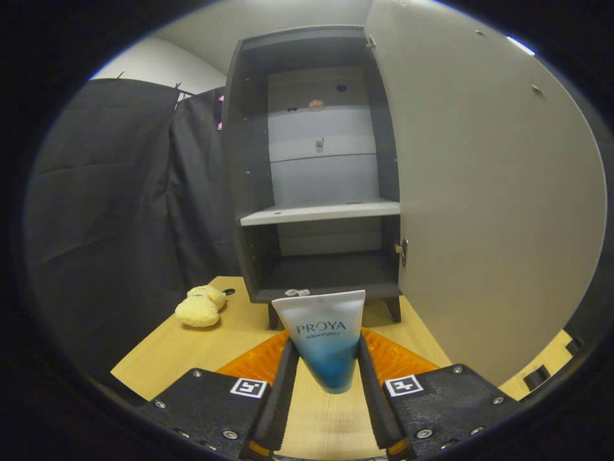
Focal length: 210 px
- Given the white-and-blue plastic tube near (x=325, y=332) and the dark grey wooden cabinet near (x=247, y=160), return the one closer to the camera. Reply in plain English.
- Of the white-and-blue plastic tube near (x=325, y=332) and the dark grey wooden cabinet near (x=247, y=160), the camera is closer to the white-and-blue plastic tube.
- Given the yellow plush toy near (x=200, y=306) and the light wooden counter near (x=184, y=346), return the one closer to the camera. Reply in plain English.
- Of the yellow plush toy near (x=200, y=306) and the light wooden counter near (x=184, y=346), the camera is closer to the light wooden counter.
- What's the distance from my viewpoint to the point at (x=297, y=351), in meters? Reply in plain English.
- The distance between the lens and the point at (x=297, y=351) is 0.116 m.
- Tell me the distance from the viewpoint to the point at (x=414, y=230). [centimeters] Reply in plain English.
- From where the picture was taken, the point at (x=414, y=230) is about 34.0 cm away.
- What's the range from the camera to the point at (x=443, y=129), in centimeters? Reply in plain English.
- Along the camera's viewing axis, the point at (x=443, y=129) is 19.9 cm out.
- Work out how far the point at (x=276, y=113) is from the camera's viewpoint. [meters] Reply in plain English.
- Seen from the camera, the point at (x=276, y=113) lies at a depth of 0.610 m.
